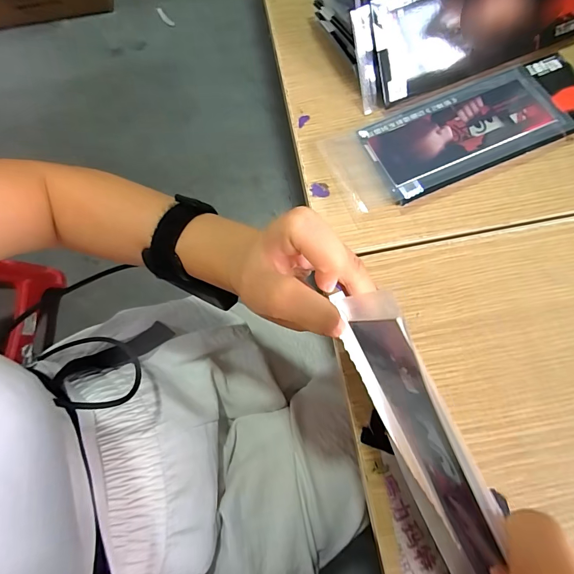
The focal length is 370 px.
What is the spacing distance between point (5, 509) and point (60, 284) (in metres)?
1.020

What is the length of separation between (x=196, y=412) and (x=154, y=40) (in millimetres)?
1411

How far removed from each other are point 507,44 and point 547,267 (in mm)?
192

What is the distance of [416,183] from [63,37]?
159.2 centimetres

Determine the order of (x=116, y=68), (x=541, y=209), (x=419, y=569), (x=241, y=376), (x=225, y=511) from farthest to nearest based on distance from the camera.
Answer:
(x=116, y=68), (x=241, y=376), (x=225, y=511), (x=541, y=209), (x=419, y=569)

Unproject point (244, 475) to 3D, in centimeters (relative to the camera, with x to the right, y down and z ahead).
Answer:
(-4.1, 18.4, 37.8)

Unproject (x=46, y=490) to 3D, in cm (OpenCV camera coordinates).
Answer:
(-13.0, 10.9, 21.0)

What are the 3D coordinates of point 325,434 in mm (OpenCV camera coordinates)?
(40, 149, 387)

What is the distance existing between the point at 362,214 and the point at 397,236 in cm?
3.1

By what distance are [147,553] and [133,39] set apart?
1.520 m

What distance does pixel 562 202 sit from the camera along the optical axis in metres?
0.272

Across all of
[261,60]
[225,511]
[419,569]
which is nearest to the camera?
[419,569]

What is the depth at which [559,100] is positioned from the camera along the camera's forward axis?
0.920 ft

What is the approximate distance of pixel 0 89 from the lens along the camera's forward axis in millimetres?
1369

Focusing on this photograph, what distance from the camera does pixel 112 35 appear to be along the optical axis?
1298 mm

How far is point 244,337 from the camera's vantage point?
0.444m

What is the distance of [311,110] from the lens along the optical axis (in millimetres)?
301

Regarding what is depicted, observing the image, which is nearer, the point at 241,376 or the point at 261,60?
the point at 241,376

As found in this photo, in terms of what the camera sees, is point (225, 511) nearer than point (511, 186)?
No

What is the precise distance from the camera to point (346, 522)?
382 millimetres

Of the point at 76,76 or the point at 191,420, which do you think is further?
the point at 76,76

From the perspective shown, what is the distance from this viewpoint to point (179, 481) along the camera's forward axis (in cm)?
34.8

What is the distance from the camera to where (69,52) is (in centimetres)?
129.4
